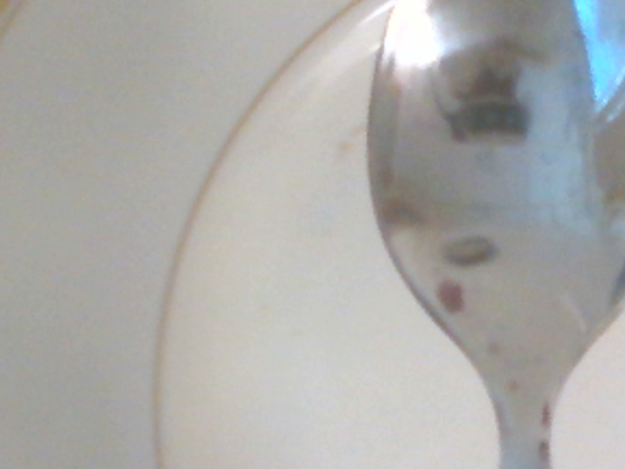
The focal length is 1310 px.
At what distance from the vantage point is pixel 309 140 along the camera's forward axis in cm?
21.7

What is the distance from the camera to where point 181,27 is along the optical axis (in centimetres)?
21.4

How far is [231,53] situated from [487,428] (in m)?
0.073

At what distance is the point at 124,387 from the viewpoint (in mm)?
203

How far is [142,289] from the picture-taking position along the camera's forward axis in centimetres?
20.6

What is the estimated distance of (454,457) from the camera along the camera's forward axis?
0.677 ft

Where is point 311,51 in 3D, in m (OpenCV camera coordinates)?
(0.000, -0.030, 0.218)

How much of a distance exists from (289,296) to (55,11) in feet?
0.193

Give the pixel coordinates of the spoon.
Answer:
(524, 263)

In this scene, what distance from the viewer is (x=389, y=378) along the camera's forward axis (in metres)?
0.209

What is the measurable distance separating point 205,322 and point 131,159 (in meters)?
0.028

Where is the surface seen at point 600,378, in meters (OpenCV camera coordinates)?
(0.046, 0.023, 0.210)

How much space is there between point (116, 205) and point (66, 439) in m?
0.038

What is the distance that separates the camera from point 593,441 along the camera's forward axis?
20.8 centimetres

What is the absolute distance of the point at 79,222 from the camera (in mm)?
206
